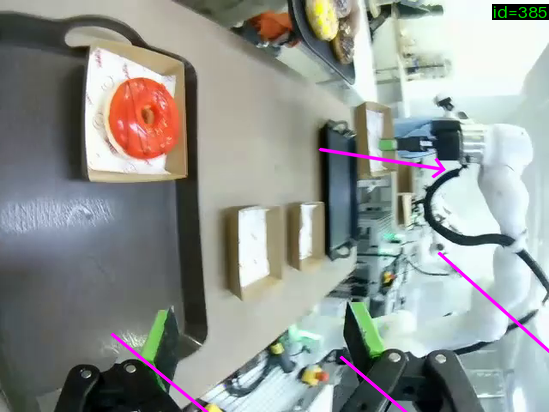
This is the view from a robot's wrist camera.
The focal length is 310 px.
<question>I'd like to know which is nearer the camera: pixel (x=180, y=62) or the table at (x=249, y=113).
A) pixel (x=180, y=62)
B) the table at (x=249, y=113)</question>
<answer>A)</answer>
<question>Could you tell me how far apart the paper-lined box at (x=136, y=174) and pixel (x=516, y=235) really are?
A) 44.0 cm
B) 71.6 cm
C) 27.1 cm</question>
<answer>B)</answer>
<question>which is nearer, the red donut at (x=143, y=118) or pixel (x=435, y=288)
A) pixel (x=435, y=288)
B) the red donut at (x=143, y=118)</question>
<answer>B)</answer>
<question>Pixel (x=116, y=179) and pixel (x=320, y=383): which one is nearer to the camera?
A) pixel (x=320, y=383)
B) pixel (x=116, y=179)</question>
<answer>B)</answer>
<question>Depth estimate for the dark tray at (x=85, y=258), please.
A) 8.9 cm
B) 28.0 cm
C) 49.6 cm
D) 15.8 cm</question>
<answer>B)</answer>
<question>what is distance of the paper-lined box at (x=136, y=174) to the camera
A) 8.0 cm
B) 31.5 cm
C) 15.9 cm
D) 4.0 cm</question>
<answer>B)</answer>
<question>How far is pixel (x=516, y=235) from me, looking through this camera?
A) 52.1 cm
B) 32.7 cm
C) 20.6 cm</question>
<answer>A)</answer>
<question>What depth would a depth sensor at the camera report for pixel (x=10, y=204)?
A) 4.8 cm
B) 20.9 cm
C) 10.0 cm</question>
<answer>B)</answer>
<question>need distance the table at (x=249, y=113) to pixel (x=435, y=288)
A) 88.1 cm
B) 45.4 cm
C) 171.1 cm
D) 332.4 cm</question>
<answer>D)</answer>
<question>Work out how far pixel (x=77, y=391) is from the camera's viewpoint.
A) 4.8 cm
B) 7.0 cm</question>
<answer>B)</answer>
